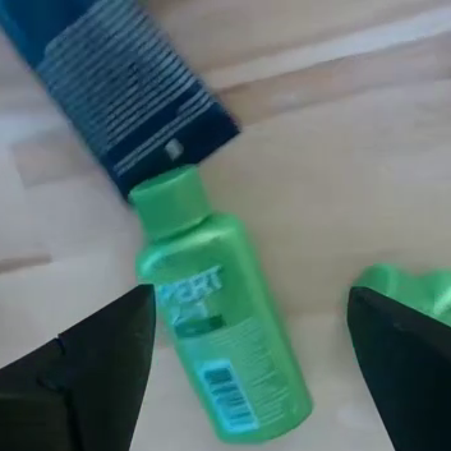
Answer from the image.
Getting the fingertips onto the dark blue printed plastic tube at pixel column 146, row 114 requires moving 3.2 centimeters left, 4.6 centimeters up and 4.6 centimeters forward.
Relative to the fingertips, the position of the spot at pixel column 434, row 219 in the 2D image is higher.
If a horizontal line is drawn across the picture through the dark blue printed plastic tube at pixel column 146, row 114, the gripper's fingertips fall below it.
